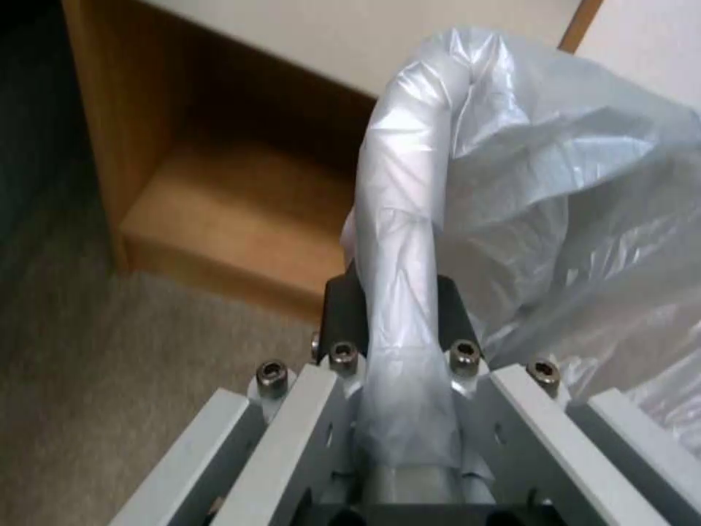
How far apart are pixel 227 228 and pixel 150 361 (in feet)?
0.485

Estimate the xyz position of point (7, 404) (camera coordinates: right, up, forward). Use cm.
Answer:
(-34.4, -10.7, 35.2)

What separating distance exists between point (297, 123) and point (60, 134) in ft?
1.091

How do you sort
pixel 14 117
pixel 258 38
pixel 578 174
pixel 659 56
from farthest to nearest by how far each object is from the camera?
pixel 659 56 → pixel 14 117 → pixel 258 38 → pixel 578 174

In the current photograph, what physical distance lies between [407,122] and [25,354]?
463 mm

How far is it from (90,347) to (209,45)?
0.366 meters

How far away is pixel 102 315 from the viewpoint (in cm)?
42.1

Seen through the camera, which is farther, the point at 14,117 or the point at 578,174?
the point at 14,117

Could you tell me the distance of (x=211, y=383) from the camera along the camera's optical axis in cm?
42.1

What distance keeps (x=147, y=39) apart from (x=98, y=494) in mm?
351

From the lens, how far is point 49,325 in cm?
39.8

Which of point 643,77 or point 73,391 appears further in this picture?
point 643,77

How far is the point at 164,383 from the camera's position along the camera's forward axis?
406mm

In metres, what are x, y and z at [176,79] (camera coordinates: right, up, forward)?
(-0.232, 0.180, 0.468)

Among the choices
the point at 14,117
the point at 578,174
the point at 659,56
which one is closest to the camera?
the point at 578,174

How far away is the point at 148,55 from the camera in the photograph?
389mm

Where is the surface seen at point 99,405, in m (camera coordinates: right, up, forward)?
(-0.269, -0.115, 0.376)

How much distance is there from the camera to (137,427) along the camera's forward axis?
1.238 ft

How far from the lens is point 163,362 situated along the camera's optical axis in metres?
0.416

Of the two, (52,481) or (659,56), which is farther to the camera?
(659,56)

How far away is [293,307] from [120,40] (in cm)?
28.2

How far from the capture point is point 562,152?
140 mm

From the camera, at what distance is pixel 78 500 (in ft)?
1.095
